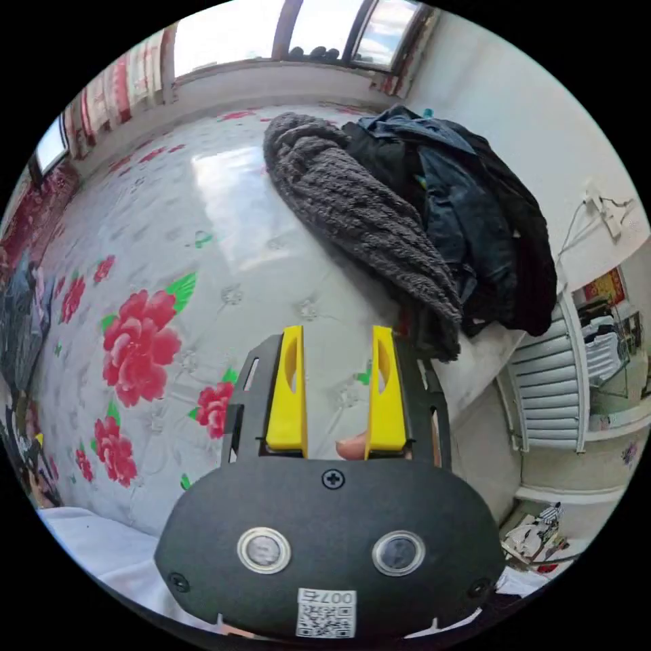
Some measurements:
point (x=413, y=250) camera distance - 221 millimetres
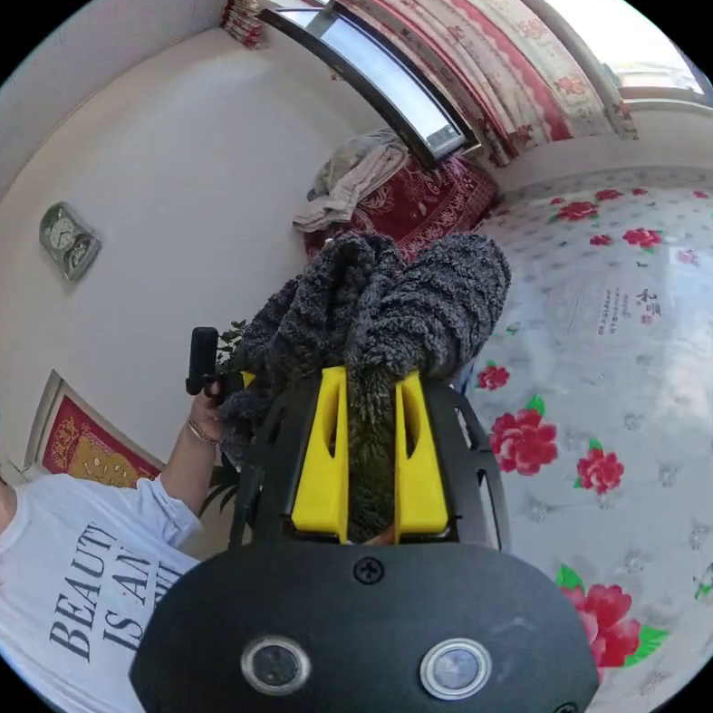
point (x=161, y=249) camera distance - 1056 millimetres
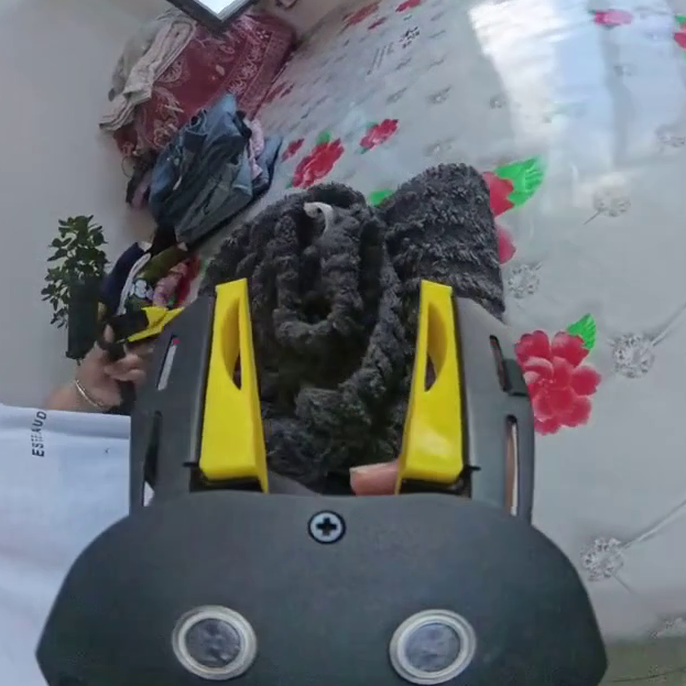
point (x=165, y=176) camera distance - 642 millimetres
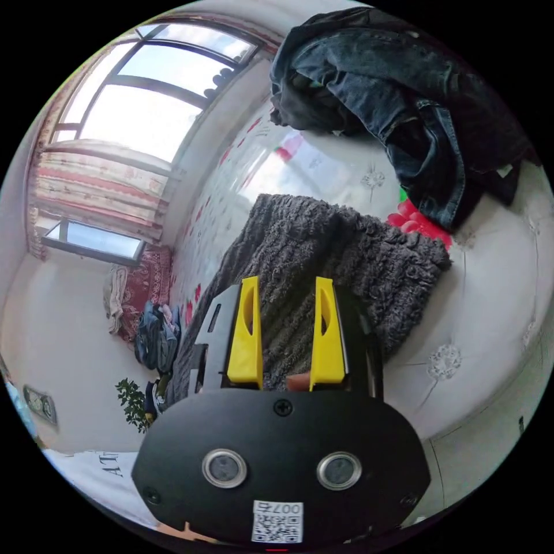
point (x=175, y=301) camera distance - 1104 millimetres
